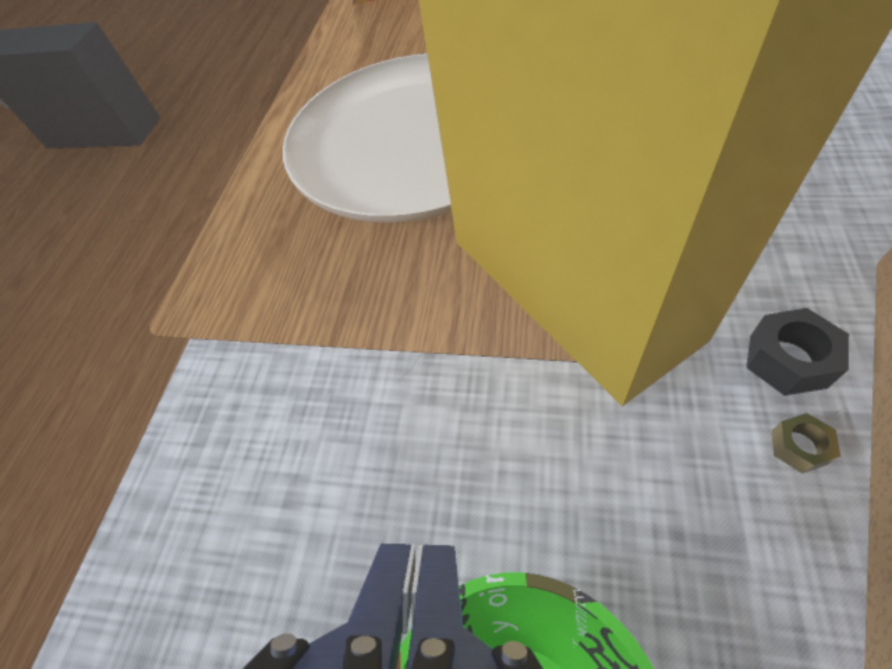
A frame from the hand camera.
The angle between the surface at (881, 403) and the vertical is 0 deg.
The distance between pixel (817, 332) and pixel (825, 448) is 51 mm.
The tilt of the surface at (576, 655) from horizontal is 59 deg.
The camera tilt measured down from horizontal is 56 deg.
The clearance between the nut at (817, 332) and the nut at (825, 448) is 12 mm.
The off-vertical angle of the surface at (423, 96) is 90 deg.
